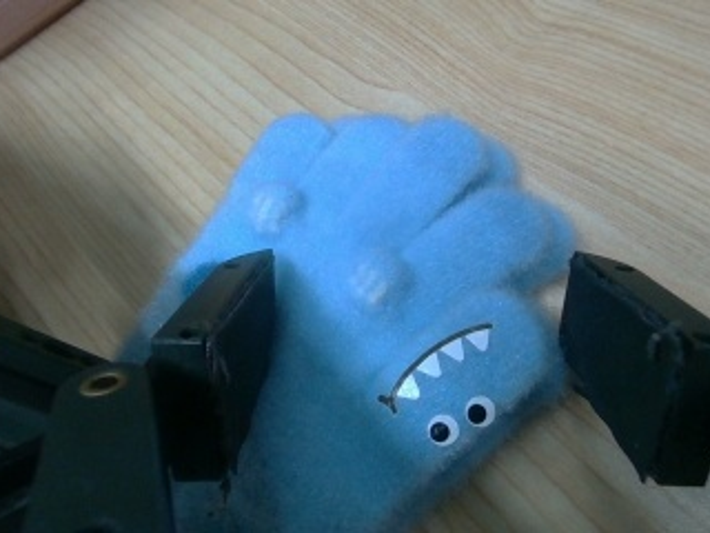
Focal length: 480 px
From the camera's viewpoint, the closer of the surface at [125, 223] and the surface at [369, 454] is the surface at [369, 454].
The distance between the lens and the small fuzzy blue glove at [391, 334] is 9.6 cm.
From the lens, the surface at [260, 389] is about 8.7 cm away.
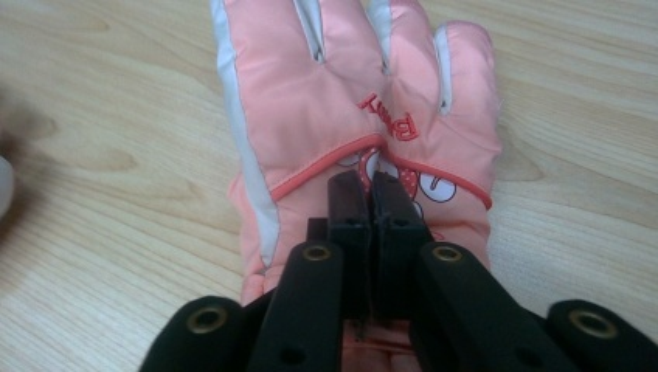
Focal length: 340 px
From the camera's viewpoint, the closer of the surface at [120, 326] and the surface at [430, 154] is the surface at [430, 154].
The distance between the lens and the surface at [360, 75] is 11.2 cm.
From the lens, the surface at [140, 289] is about 13.1 cm away.
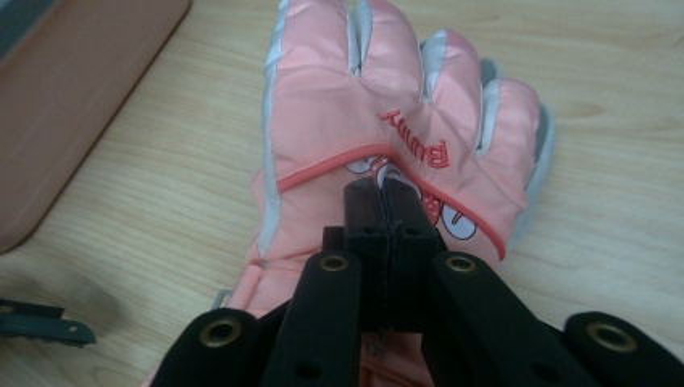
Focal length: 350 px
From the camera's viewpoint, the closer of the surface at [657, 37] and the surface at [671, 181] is the surface at [671, 181].
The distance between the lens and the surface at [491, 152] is 12.3 cm.
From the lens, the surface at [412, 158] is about 11.4 cm away.
